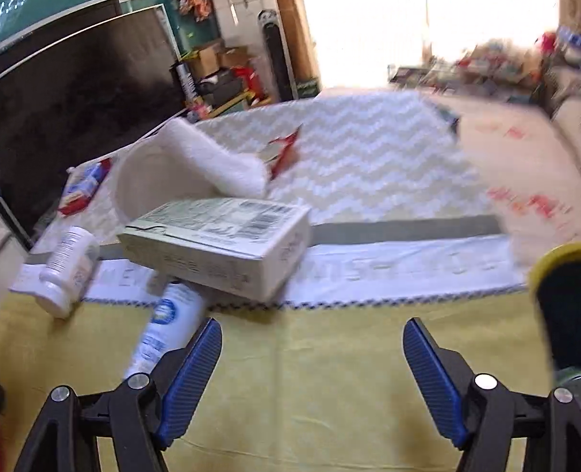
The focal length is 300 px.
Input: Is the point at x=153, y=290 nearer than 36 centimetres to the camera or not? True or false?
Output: true
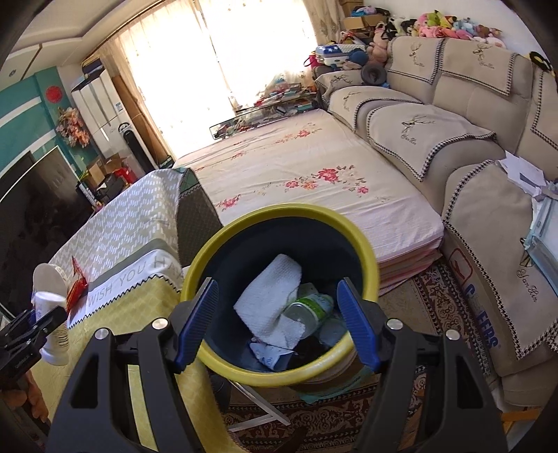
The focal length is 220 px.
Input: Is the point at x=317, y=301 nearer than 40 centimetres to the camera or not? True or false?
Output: true
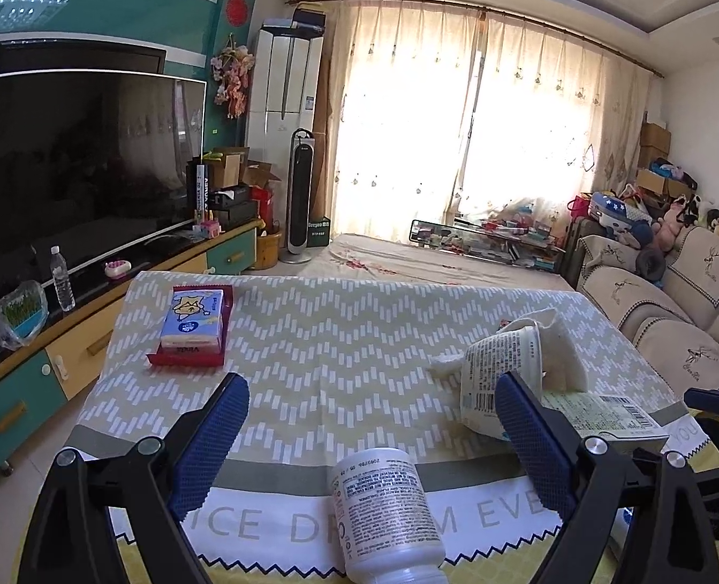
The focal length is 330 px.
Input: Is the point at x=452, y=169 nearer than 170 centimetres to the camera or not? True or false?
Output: false
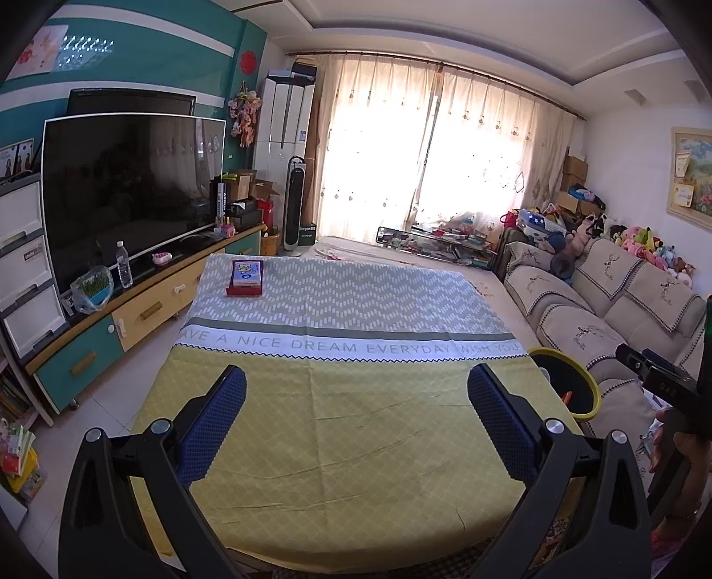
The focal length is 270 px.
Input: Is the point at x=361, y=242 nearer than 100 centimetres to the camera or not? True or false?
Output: false
